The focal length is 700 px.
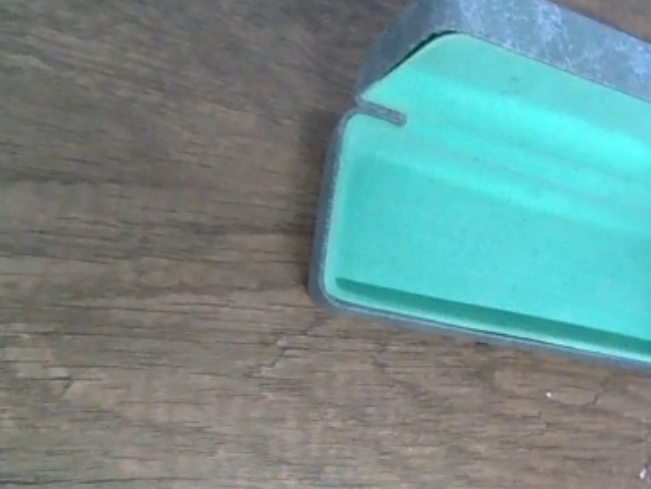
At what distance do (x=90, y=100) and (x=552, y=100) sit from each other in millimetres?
137

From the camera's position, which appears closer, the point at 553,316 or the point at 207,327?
the point at 207,327

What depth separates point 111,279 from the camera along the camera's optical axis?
0.702ft

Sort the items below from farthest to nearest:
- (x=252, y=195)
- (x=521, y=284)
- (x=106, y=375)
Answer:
(x=521, y=284) > (x=252, y=195) > (x=106, y=375)

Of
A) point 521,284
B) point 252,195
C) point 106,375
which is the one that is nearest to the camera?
point 106,375

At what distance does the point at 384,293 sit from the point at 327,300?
26 millimetres

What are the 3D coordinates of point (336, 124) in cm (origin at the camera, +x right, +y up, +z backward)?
(0.4, 4.1, -24.7)

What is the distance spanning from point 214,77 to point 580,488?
194 mm

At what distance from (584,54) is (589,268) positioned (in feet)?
0.360

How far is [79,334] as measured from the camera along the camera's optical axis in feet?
0.682

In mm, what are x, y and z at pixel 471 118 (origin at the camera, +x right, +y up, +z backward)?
(48, 41, -230)

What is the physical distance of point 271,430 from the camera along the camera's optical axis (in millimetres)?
217

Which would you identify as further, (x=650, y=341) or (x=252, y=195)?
(x=650, y=341)

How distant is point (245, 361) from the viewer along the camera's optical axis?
0.220 metres

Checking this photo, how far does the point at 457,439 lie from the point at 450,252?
0.218ft

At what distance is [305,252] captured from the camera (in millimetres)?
233

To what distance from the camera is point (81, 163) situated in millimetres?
219

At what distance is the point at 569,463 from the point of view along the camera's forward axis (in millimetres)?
246

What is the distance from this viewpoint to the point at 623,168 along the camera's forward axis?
0.808ft

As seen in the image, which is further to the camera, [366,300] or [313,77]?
[313,77]

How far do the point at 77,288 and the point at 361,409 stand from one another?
0.093m

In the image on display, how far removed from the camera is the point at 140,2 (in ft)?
0.774

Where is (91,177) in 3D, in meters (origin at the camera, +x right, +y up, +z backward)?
(-0.068, 0.019, -0.219)
